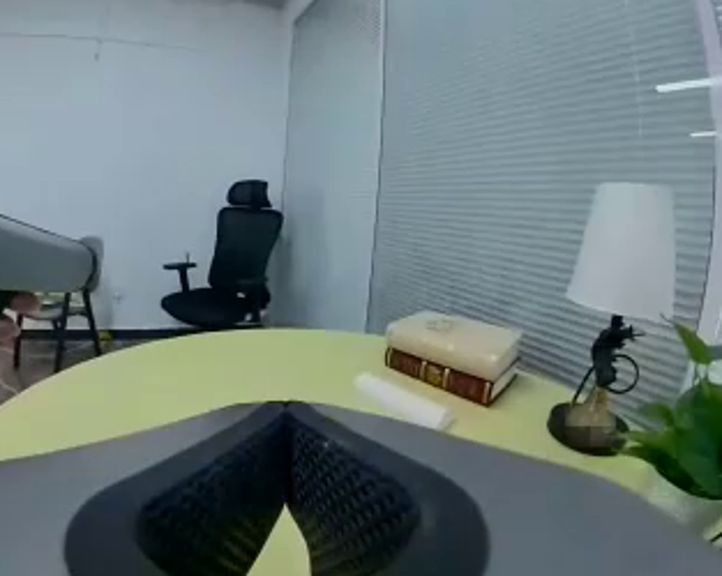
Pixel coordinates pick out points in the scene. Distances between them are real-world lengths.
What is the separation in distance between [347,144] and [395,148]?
385 mm

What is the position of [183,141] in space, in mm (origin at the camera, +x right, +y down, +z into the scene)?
(-1195, -982, 2010)

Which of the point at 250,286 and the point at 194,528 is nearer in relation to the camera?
the point at 194,528

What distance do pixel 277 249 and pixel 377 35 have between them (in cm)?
158.0

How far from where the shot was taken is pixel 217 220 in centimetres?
217.9

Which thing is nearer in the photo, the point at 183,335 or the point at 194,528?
the point at 194,528

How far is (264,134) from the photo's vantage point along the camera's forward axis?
2275 mm

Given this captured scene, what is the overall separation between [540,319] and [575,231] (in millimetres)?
224

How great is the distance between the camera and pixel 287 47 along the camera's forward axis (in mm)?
2162

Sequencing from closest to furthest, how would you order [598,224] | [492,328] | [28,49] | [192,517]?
[192,517], [598,224], [492,328], [28,49]

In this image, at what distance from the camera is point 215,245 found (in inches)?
85.21

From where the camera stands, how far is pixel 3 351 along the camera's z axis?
5.035 ft

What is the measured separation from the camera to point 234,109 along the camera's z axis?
6.970 feet

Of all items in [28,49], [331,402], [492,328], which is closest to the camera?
[331,402]

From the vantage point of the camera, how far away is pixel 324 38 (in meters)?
1.687

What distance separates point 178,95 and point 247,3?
0.947m

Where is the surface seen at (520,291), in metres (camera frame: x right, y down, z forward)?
(0.408, 0.017, 0.892)

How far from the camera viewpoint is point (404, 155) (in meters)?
1.229

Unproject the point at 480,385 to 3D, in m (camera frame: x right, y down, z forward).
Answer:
(0.203, 0.167, 0.596)

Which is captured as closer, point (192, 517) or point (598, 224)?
point (192, 517)

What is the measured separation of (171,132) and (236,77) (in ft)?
2.076

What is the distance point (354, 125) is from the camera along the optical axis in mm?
1497

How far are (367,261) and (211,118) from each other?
1607 mm
